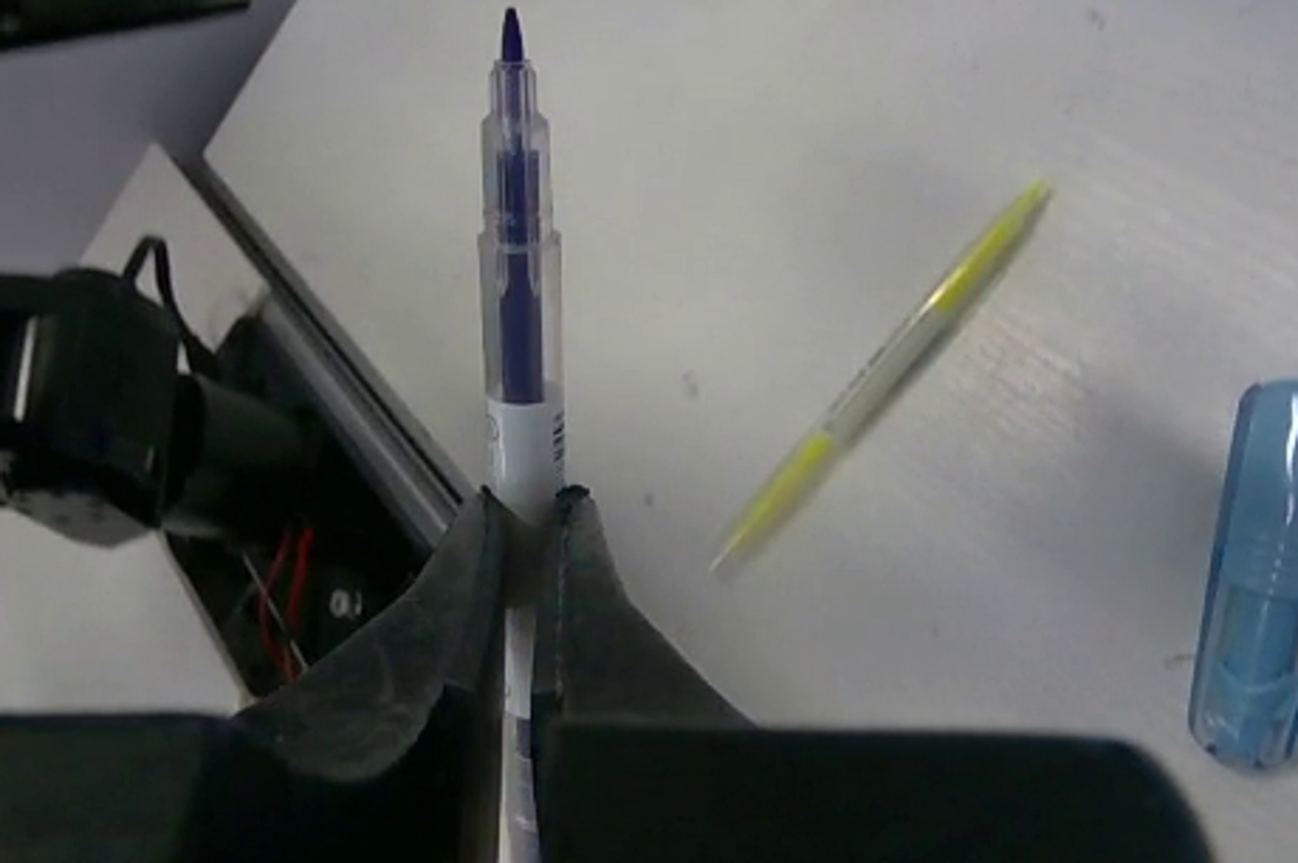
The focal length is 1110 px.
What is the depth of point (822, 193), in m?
0.353
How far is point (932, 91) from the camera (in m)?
0.338
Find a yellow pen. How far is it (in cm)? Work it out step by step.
Position in the image: (966, 280)
Endpoints: (716, 572), (1048, 184)
Size in pixels = sqrt((1048 - 716)^2 + (572 - 184)^2) = 511 px
Actual size ≈ 14.6 cm
Distance from the camera = focal length * actual size / size in pixels = 1110 * 14.6 / 511 = 31.7 cm
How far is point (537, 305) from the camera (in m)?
0.132
